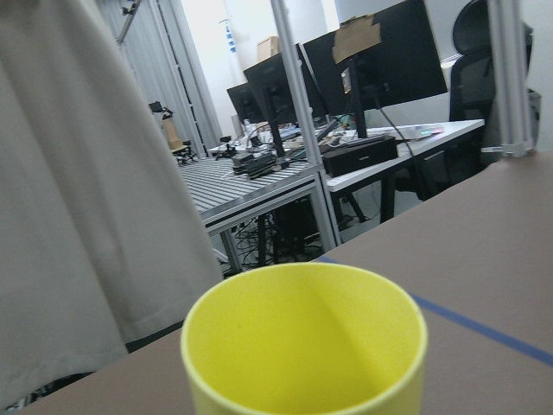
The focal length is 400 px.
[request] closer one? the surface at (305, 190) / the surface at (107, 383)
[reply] The surface at (107, 383)
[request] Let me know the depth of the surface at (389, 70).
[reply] 1057 millimeters
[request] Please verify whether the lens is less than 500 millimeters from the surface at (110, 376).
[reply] Yes
